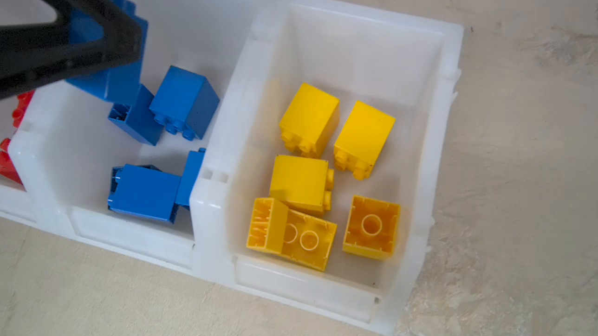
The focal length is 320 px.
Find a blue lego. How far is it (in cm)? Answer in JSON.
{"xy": [185, 101], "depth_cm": 24.2}
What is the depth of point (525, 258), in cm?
23.4
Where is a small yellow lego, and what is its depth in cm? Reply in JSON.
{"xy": [371, 227], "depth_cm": 20.6}
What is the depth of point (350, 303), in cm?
19.5
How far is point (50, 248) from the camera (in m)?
0.256
